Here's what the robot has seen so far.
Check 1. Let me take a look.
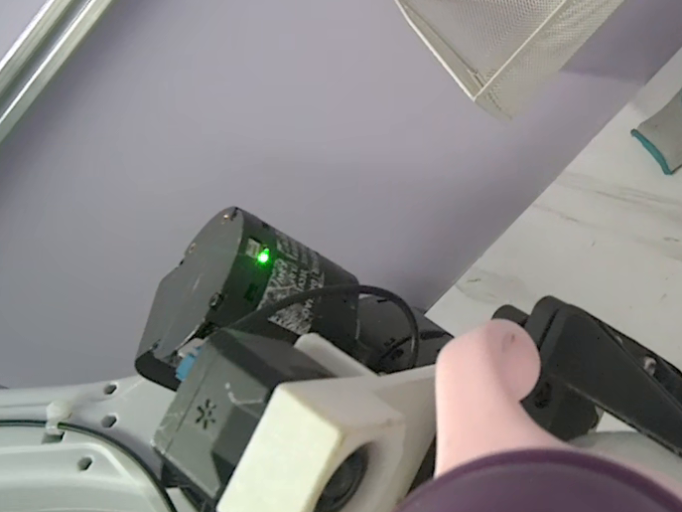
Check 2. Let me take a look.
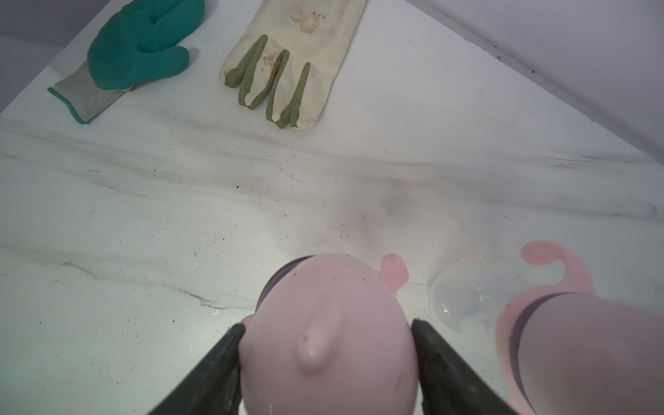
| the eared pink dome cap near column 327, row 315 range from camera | 2.9 inches |
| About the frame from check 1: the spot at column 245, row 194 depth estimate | 26.5 inches |
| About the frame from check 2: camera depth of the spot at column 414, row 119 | 11.3 inches |
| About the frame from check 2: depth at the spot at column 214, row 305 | 10.3 inches |
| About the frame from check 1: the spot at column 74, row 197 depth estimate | 26.1 inches |
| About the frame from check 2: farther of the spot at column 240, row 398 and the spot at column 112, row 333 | the spot at column 112, row 333 |
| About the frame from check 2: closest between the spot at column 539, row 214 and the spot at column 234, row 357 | the spot at column 234, row 357 |
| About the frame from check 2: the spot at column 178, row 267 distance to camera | 10.7 inches |
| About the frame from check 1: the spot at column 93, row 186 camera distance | 25.9 inches |
